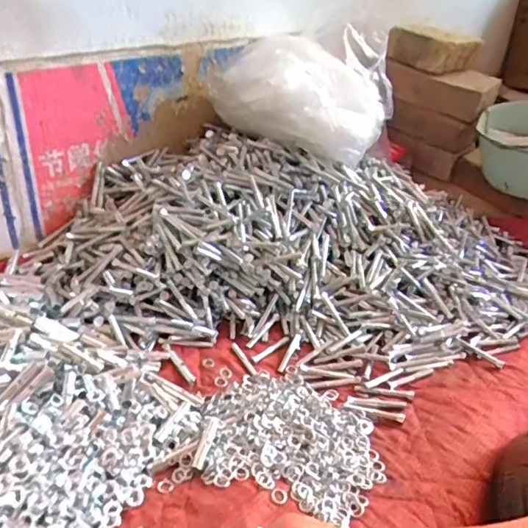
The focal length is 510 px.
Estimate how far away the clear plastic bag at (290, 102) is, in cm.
68.9
